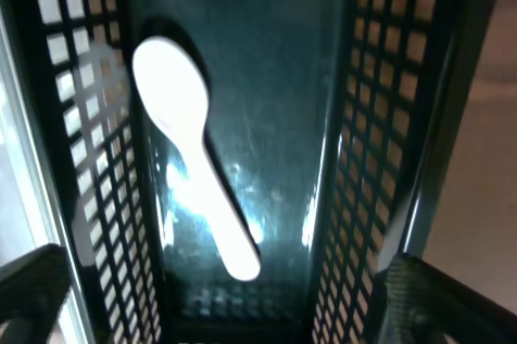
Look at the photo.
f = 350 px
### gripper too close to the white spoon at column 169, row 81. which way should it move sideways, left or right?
right

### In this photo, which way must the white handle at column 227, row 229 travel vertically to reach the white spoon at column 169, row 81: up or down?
up

